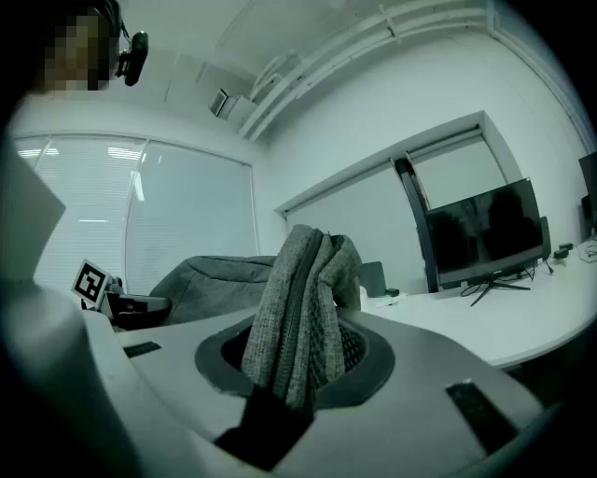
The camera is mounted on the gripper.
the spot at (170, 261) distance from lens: 85.1 cm.
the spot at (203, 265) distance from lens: 26.5 cm.
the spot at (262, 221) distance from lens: 155.5 cm.
